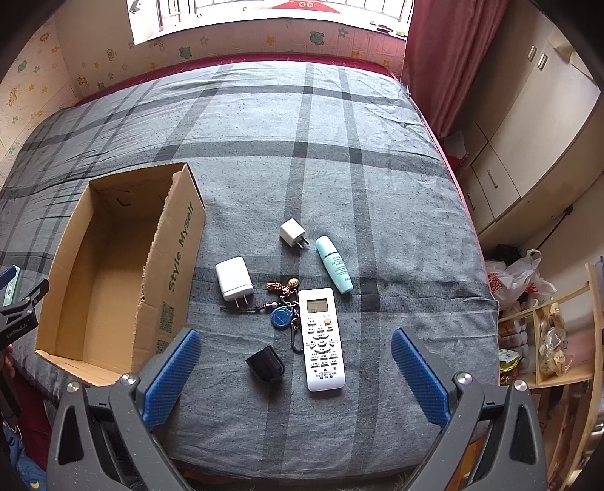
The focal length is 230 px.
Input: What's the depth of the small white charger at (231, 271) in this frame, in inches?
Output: around 12.1 inches
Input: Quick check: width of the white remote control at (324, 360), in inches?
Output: around 1.8 inches
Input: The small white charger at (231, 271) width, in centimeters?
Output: around 4.3 centimeters
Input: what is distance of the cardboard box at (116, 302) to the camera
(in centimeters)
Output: around 29.4 centimeters
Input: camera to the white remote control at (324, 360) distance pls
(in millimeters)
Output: around 267 millimeters
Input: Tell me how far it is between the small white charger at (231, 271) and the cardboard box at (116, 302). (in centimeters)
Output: around 21.7 centimeters
